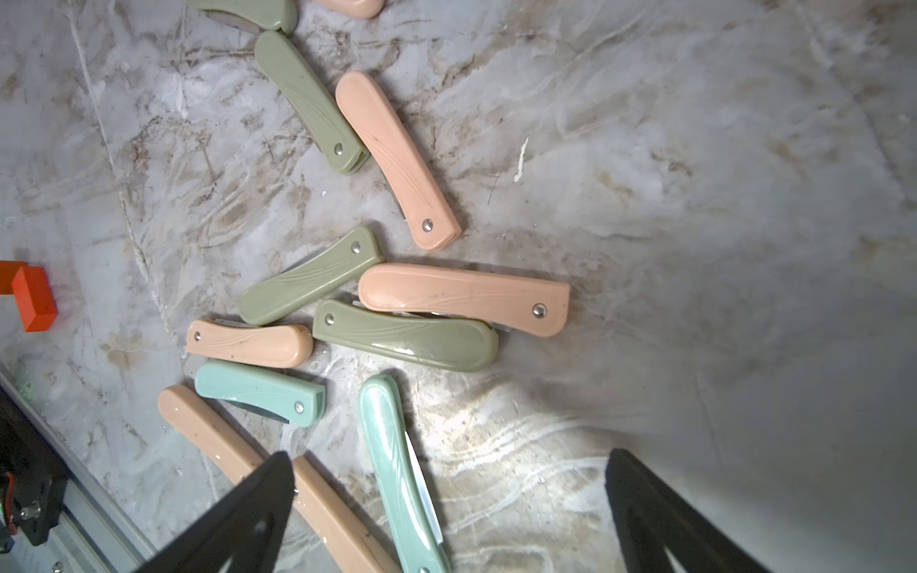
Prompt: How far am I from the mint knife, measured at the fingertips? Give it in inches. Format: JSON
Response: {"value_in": 2.7}

